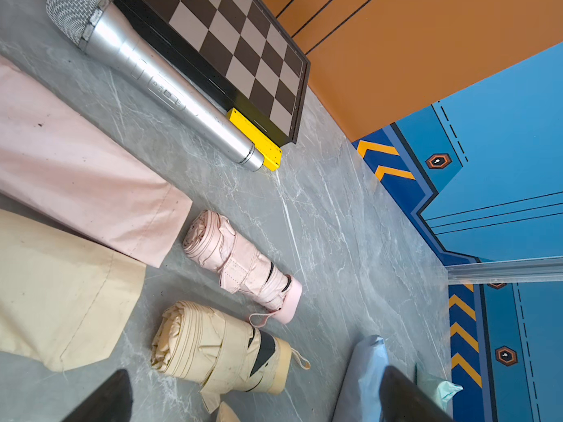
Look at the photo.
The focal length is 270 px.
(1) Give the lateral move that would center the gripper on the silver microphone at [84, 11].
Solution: About 13.7 centimetres left.
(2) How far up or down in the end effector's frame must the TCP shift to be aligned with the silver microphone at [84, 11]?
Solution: Move the gripper 13.4 centimetres up.
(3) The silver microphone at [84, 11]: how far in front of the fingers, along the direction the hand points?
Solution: 20.2 centimetres ahead.
